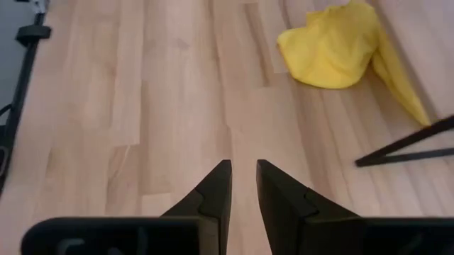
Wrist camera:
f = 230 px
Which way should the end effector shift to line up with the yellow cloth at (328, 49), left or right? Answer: Right.
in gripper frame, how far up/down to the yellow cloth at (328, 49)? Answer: Move 4.5 cm up.
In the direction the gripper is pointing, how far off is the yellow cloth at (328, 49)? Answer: 33.7 cm along the approach axis.
